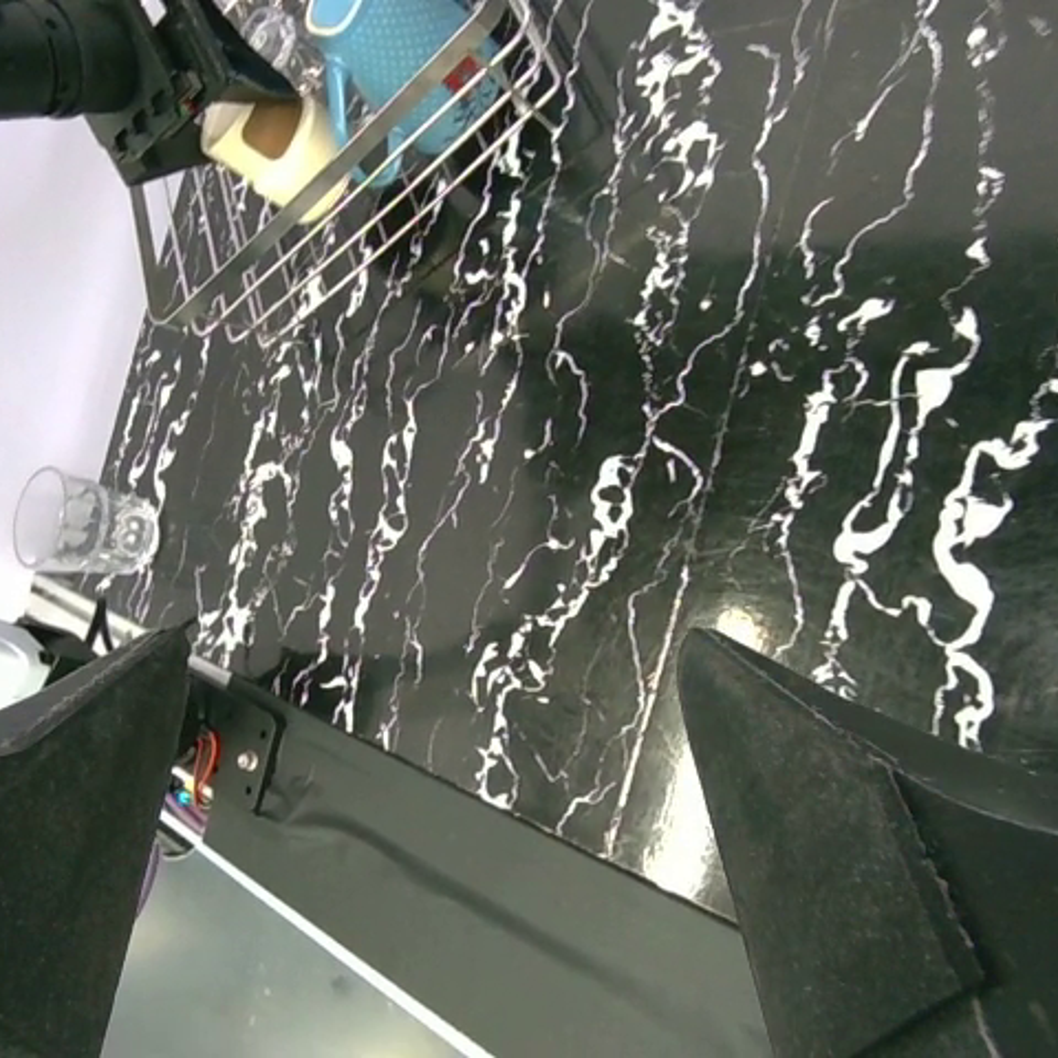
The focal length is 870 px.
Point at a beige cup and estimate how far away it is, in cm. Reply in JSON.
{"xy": [278, 144], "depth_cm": 54.3}
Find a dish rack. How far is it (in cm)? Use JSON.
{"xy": [234, 265], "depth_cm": 53.1}
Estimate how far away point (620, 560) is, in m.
0.456
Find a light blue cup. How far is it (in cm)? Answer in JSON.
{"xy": [375, 42], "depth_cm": 48.1}
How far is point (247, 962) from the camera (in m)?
0.574
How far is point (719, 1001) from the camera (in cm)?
38.4
